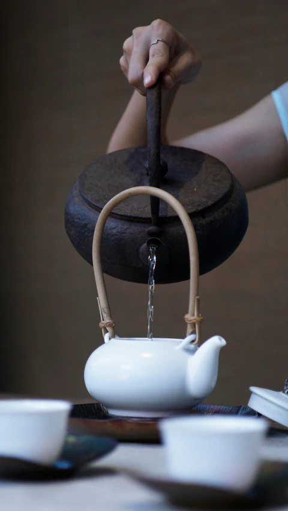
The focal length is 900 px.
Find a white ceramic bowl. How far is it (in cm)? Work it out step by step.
Location: (213, 449)
Edge pixels: (165, 446), (259, 454)
Size in the image = sqrt((259 - 165)^2 + (454 - 446)^2) = 94 px
True size: about 6.2 cm
Depth = focal length * true size / size in the image = 900 * 6.2 / 94 = 59.4 cm
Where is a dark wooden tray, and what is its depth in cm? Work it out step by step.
Location: (132, 426)
Edge pixels: (69, 426), (256, 413)
Size in the image = sqrt((256 - 69)^2 + (426 - 413)^2) = 187 px
True size: about 16.4 cm
Depth = focal length * true size / size in the image = 900 * 16.4 / 187 = 78.9 cm
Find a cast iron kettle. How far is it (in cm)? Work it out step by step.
Location: (153, 214)
Edge pixels: (66, 207), (246, 207)
Size in the image = 246 - 66 = 180 px
True size: about 20.9 cm
Depth = focal length * true size / size in the image = 900 * 20.9 / 180 = 104.5 cm
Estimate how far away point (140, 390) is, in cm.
84.7
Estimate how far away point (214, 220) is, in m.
1.03
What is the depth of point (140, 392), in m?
0.85
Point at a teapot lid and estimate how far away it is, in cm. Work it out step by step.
Location: (178, 181)
Edge pixels: (78, 181), (232, 180)
Size in the image = sqrt((232 - 78)^2 + (181 - 180)^2) = 154 px
True size: about 18.2 cm
Depth = focal length * true size / size in the image = 900 * 18.2 / 154 = 106.4 cm
